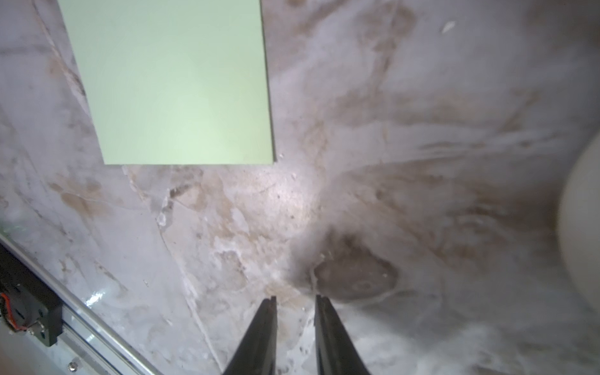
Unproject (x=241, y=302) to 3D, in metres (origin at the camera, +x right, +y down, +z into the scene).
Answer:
(-0.033, 0.061, 0.122)

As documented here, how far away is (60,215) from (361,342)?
0.22m

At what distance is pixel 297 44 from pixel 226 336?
0.15 meters

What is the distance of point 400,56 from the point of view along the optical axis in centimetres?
6.8

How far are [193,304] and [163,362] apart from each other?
8.0cm

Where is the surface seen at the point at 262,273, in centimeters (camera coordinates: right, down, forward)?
(-2.0, 4.1, 11.1)

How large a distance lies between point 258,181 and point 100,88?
0.324 ft

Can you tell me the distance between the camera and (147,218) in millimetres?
128

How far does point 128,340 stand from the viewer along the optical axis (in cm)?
17.8

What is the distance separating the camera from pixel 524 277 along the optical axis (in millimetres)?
75

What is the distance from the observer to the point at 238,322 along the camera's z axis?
12.8 centimetres

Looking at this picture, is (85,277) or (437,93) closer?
(437,93)

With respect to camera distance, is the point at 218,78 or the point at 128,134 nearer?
the point at 218,78

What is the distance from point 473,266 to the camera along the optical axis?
0.08 metres

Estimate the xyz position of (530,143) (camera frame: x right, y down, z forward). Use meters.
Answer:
(0.068, -0.012, 0.065)

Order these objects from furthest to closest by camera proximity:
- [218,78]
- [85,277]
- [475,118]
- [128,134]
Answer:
[85,277] → [128,134] → [218,78] → [475,118]

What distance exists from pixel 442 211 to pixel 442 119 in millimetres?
29

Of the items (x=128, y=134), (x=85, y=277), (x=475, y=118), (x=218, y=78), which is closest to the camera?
(x=475, y=118)

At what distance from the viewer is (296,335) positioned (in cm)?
11.6

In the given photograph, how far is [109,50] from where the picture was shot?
0.10 meters

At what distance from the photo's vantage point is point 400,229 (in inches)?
3.28

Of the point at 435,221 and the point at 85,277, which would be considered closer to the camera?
the point at 435,221

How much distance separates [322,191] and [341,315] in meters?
0.06
